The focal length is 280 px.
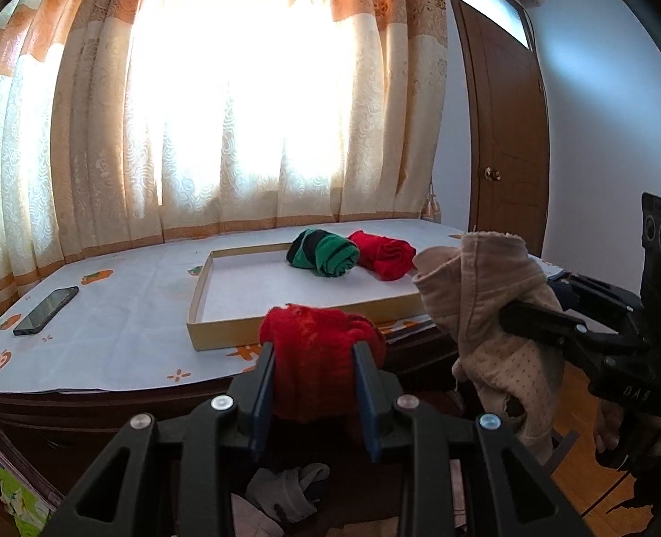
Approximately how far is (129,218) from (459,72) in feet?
3.985

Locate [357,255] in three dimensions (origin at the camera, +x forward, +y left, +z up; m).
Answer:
(0.369, -0.036, 0.017)

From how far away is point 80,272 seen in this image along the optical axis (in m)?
0.414

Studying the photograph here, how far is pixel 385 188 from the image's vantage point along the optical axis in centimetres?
77.8

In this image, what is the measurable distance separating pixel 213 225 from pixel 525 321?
67.1 centimetres

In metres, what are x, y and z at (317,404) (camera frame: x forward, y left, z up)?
(0.102, 0.005, -0.055)

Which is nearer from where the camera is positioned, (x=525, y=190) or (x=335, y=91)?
(x=335, y=91)

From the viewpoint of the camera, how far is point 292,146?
65.5cm

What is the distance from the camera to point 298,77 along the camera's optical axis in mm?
594

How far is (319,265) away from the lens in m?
0.370

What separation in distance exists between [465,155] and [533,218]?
0.720m

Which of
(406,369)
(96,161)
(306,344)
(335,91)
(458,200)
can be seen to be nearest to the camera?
(306,344)

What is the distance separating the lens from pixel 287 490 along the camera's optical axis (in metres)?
0.185

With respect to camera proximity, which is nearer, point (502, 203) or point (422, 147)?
point (422, 147)

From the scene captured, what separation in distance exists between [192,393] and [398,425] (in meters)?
0.168

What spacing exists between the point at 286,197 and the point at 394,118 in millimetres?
385

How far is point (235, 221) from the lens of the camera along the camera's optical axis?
66.2 centimetres

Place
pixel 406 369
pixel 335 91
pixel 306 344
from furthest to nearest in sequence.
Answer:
1. pixel 335 91
2. pixel 406 369
3. pixel 306 344

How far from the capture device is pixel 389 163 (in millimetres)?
745

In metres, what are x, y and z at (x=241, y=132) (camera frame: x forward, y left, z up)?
(0.592, 0.211, 0.335)

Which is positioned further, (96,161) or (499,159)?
(499,159)

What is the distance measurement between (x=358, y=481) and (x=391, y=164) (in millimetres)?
753

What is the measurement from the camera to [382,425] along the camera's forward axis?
0.070 metres
